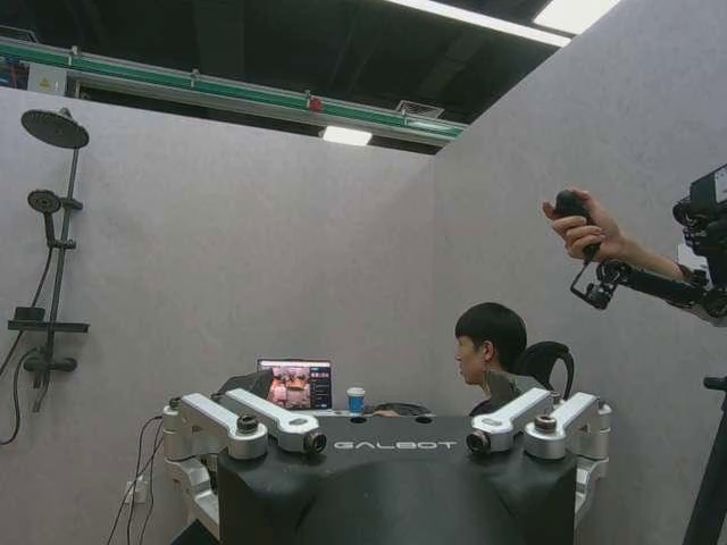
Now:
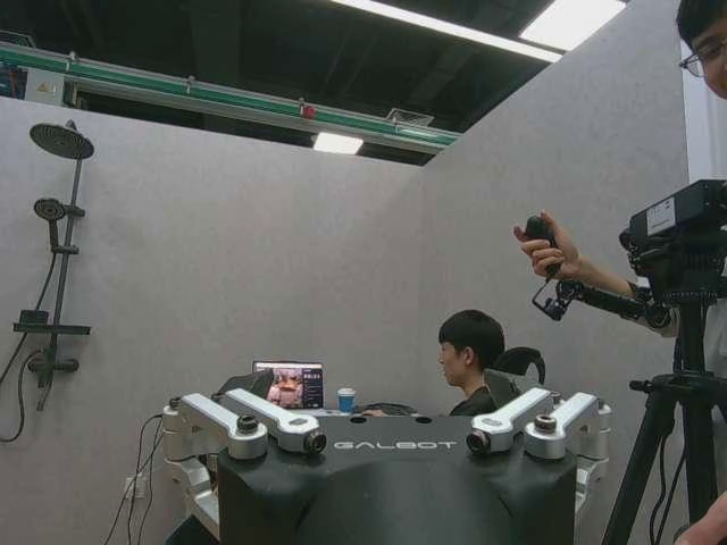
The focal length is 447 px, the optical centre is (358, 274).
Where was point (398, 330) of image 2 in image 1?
[409, 327]
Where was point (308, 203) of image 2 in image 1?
[314, 194]
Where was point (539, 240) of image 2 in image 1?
[572, 216]
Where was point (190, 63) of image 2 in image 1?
[194, 56]
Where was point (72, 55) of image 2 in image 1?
[74, 49]
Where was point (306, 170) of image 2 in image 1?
[311, 161]
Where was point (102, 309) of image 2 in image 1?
[101, 306]
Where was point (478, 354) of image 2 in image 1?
[498, 349]
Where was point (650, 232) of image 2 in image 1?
[719, 198]
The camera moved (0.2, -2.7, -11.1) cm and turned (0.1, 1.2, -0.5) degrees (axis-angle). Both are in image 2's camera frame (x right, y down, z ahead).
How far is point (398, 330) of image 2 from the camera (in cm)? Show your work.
In image 1: (409, 327)
Lens distortion: small
Without the rotation = (409, 327) rotated by (-0.1, -1.2, 0.5) degrees = (399, 328)
Parallax in y = 328 − 330 = -2 px, too small to triangulate
Depth by eye ≈ 257.6 cm
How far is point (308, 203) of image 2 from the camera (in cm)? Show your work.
In image 1: (314, 194)
Lens distortion: small
Without the rotation = (314, 194) rotated by (-0.1, -1.2, 0.5) degrees = (305, 194)
Parallax in y = 194 − 203 = -9 px, too small to triangulate
Depth by eye ≈ 250.6 cm
